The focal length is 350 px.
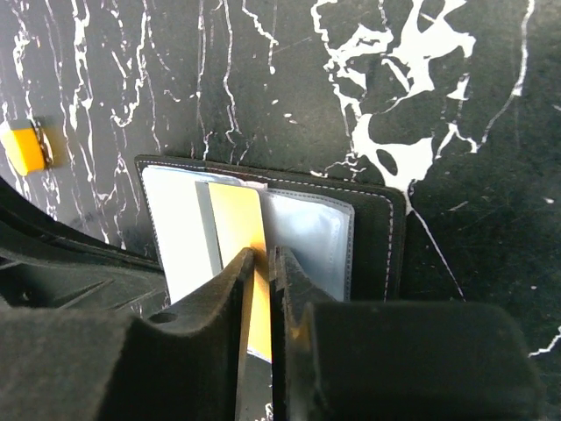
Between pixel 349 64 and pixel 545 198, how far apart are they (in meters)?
0.07

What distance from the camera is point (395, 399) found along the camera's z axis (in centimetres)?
2.9

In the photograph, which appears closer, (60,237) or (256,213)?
(256,213)

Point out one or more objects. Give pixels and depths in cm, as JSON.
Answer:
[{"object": "small orange block", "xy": [24, 146], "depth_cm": 33.1}]

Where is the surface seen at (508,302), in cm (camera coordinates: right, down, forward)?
(6.7, 2.6, 10.1)

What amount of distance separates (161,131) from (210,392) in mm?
153

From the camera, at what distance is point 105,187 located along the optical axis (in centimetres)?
26.8

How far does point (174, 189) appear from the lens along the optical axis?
180mm

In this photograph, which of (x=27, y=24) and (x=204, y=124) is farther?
(x=27, y=24)

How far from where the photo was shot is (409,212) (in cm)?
11.2

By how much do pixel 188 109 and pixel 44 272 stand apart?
12.6cm

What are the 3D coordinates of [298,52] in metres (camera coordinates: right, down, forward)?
(0.006, -0.056, 0.120)

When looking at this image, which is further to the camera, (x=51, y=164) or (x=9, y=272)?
(x=51, y=164)

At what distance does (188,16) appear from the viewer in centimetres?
14.8

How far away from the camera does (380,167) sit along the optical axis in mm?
113

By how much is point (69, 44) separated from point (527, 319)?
0.29 metres

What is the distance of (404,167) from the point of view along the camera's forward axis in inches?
4.27

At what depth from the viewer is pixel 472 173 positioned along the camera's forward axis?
9.6cm
